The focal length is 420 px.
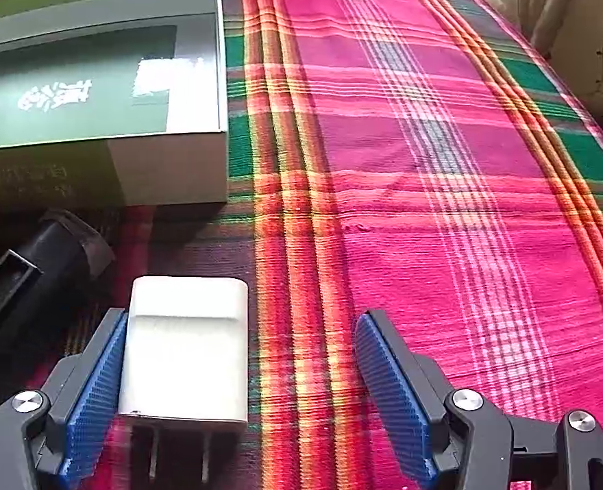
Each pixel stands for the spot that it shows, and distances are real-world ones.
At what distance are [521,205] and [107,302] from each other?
17.0cm

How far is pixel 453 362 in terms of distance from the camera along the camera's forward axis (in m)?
0.127

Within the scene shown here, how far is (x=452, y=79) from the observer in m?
0.219

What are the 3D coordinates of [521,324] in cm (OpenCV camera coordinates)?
(8.1, 3.0, 13.7)

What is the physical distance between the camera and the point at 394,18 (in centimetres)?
25.5

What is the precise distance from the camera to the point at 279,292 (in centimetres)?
13.4

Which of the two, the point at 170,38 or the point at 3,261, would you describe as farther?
the point at 170,38

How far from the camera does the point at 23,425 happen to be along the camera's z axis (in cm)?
6.1

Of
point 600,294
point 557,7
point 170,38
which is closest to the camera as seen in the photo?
point 600,294

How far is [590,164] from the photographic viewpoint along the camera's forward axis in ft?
0.640

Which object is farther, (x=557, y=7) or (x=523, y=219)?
(x=557, y=7)

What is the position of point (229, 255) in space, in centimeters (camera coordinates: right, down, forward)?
(-2.4, 0.4, 14.0)

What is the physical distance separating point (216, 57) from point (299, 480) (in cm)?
19.3

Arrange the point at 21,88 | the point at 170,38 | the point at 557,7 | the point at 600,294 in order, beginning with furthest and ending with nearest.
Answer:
1. the point at 557,7
2. the point at 170,38
3. the point at 21,88
4. the point at 600,294

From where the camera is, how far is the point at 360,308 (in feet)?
0.440

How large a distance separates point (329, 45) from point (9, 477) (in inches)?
9.46

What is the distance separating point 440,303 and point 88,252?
11.5 cm

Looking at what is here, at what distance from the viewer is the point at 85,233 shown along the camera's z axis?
0.116 metres

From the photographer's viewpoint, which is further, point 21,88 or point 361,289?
point 21,88

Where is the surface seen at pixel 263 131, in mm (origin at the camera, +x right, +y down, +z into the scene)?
(-16, -48, 174)

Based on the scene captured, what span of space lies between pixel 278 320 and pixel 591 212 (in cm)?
16.2

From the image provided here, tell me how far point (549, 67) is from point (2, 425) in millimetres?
350

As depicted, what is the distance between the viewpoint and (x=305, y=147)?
171 millimetres
